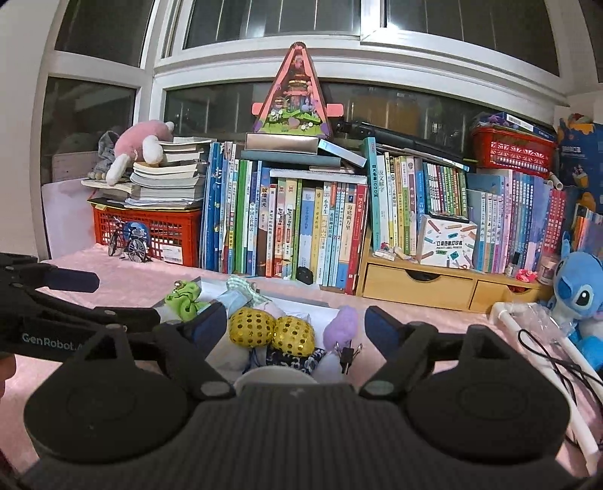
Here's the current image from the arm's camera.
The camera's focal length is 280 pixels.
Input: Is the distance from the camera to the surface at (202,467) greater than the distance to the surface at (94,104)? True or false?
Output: false
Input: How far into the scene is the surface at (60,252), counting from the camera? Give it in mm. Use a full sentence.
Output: The range from the camera to the surface at (60,252) is 562 mm.
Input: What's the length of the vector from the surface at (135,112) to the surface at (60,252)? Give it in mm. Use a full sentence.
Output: The straight-line distance between the surface at (135,112) and the surface at (60,252) is 519 mm.
